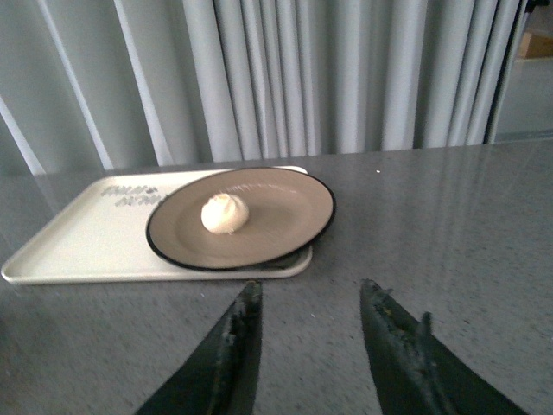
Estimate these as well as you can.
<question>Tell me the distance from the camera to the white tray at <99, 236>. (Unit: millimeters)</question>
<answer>480</answer>
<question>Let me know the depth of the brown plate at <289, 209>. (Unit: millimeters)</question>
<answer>450</answer>
